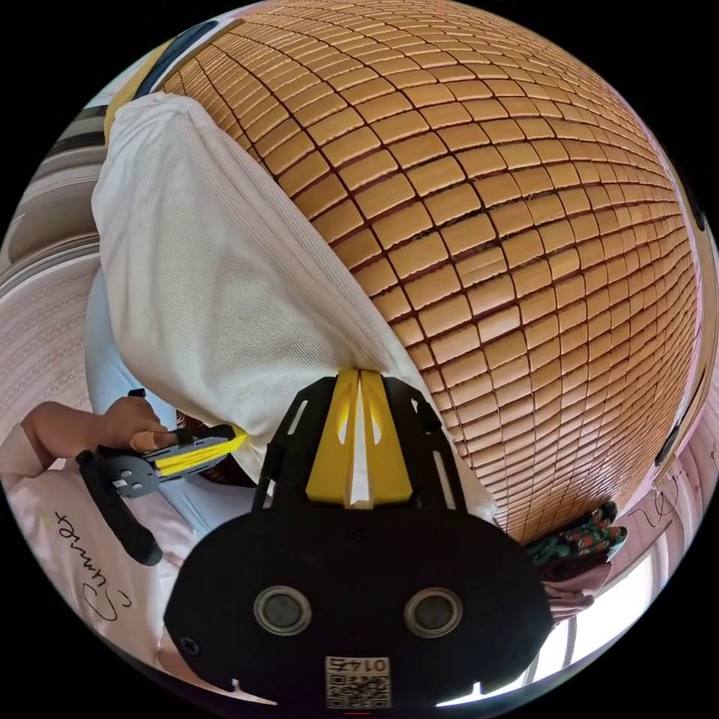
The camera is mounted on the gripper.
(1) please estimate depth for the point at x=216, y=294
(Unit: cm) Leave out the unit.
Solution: 13.3
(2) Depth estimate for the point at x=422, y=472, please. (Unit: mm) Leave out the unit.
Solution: 64
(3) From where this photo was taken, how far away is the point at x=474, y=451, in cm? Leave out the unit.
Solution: 18.9
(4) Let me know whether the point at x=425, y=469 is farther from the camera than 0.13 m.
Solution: no
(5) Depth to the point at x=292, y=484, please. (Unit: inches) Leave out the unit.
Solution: 2.3
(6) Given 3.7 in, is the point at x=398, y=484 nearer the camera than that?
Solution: yes
